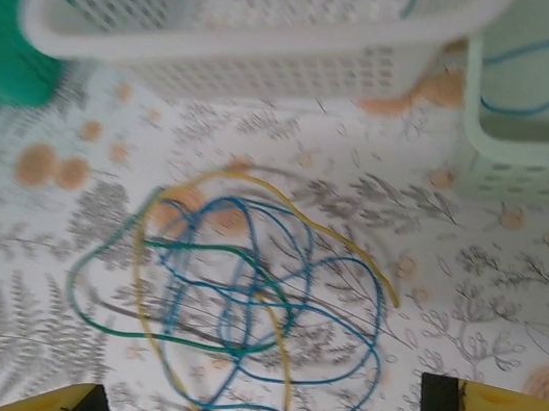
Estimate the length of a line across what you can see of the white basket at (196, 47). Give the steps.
True span: about 22.1 cm
Opposite edges: (35, 46), (442, 46)
Span in pixels = 442 - 35 = 407 px
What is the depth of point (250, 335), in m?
0.26
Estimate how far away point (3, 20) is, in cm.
28.0
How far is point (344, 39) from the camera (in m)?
0.18
